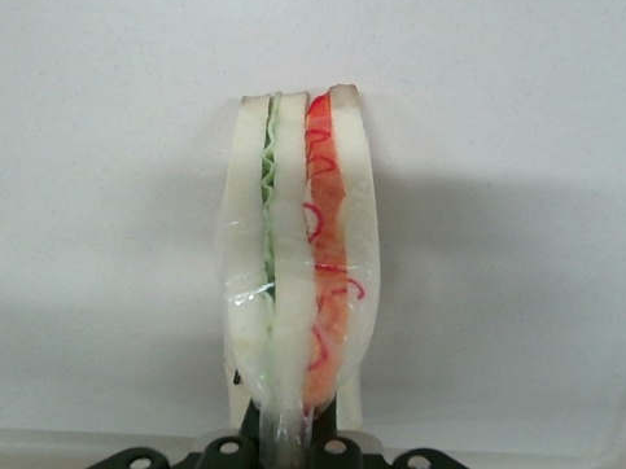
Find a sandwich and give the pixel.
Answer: (296, 254)
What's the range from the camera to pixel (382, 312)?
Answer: 231 millimetres
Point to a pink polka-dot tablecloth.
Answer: I can't answer that: there isn't a pink polka-dot tablecloth in the photo.
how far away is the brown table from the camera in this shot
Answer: This photo doesn't show any brown table.
